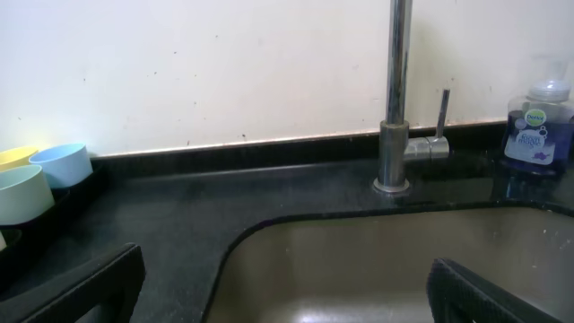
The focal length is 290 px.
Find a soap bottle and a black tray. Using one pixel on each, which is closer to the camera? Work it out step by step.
Soap bottle: at (536, 140), depth ≈ 40.8 cm
Black tray: at (30, 236), depth ≈ 36.4 cm
Compare the depths: 36.4 < 40.8
Answer: black tray
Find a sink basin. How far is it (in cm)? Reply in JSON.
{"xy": [337, 270], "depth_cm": 42.2}
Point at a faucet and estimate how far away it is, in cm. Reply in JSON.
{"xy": [401, 149], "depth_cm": 38.7}
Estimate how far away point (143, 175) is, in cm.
52.6
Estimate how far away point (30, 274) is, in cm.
34.6
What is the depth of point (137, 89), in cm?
47.4
